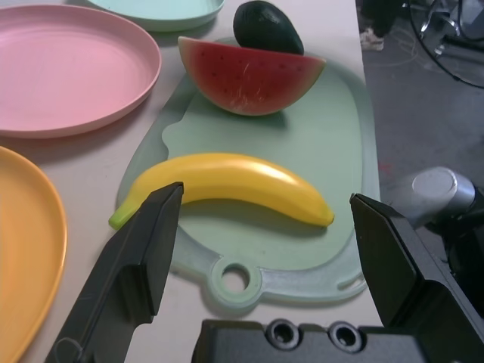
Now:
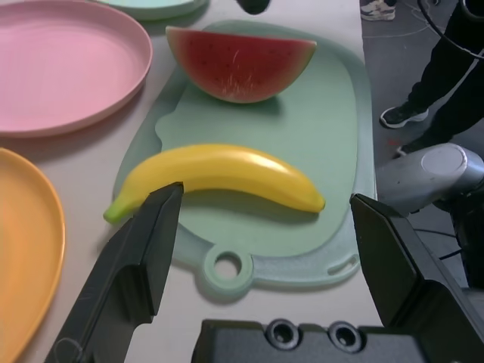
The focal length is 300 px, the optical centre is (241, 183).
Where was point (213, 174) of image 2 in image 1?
[223, 183]
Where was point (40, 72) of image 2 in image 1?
[45, 74]
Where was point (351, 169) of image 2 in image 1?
[356, 185]
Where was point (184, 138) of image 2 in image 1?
[191, 147]
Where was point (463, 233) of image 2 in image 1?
[455, 256]
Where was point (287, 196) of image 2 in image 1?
[297, 208]
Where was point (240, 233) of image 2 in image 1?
[248, 245]
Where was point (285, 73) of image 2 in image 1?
[294, 88]
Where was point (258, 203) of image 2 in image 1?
[266, 215]
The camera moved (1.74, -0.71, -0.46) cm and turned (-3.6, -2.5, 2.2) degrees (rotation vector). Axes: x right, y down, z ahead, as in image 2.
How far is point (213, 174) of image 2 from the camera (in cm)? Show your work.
Match in image 1: (223, 183)
Lens distortion: small
Corrected for the turn = (223, 183) rotated by (3.6, 2.5, -2.2) degrees = (236, 165)
Parallax in x = 236 - 213 = 23 px
Pixels from centre = 236 - 241 = -5 px
Depth = (focal length × move right - pixels from centre × move ahead) / parallax = (300 × 1.74 - (-5) × (-0.46)) / 23 = (522 - 2.3) / 23 = 519.7 / 23 = 22.6 cm
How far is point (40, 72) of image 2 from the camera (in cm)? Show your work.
Match in image 1: (45, 74)
Lens distortion: small
Corrected for the turn = (45, 74) rotated by (3.6, 2.5, -2.2) degrees = (54, 63)
Parallax in x = 54 - 40 = 14 px
Pixels from centre = 54 - 241 = -187 px
Depth = (focal length × move right - pixels from centre × move ahead) / parallax = (300 × 1.74 - (-187) × (-0.46)) / 14 = (522 - 86.02) / 14 = 435.98 / 14 = 31.1 cm
